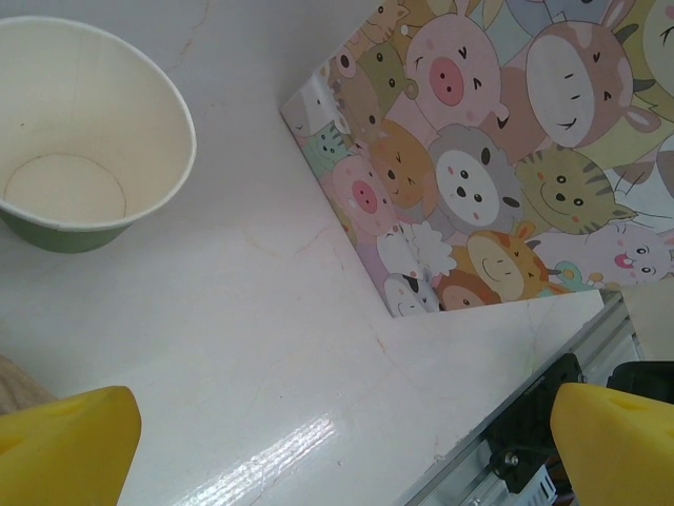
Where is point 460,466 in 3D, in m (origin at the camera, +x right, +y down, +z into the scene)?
(0.115, 0.200, 0.384)

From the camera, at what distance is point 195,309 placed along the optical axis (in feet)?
0.912

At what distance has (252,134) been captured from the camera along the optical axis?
0.332 m

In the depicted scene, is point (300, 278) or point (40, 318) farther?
point (300, 278)

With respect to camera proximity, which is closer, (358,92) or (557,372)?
(358,92)

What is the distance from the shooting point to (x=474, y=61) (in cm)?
21.1

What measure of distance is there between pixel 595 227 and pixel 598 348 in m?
0.465

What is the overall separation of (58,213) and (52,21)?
115mm

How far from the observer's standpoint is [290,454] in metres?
0.294

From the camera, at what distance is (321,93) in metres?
0.309

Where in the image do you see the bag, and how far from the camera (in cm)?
(495, 158), 22.7 cm

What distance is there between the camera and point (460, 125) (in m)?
0.234

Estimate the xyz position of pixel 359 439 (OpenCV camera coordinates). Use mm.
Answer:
(18, 149, 329)

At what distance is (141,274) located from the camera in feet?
0.865

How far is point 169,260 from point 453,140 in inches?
7.73

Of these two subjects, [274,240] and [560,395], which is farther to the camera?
[274,240]

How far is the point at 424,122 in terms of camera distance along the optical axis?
0.252 m

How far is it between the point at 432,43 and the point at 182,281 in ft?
0.695
